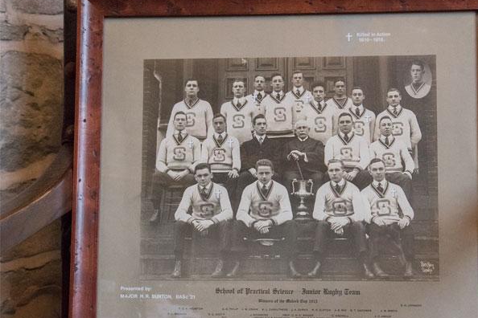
What distance separates the framed photograph from the camera in centimeters?
The distance from the camera to the framed photograph comes out to 119.4 centimetres.

Give me the range from the camera to the picture frame glass. Report lengths in centimeters.
The picture frame glass appears at a camera distance of 118.6 centimetres.

How far away does the sepia team photo sit from the point where this was shot in centimeters?
The sepia team photo sits 119.4 centimetres from the camera.

